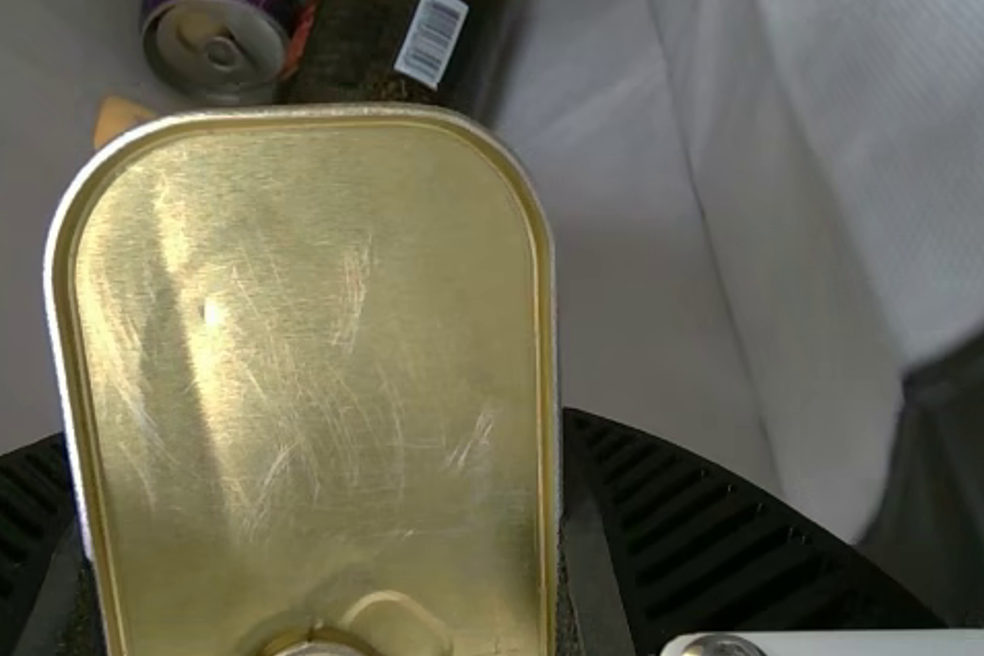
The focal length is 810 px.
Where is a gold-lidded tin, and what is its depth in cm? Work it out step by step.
Location: (302, 308)
Edges: (81, 503), (557, 484)
Span in the image = sqrt((557 - 81)^2 + (503 - 484)^2) = 476 px
True span: about 5.3 cm
Depth = focal length * true span / span in the image = 810 * 5.3 / 476 = 9.0 cm
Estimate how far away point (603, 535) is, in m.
0.088
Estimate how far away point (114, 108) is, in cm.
27.9
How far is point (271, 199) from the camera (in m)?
0.087
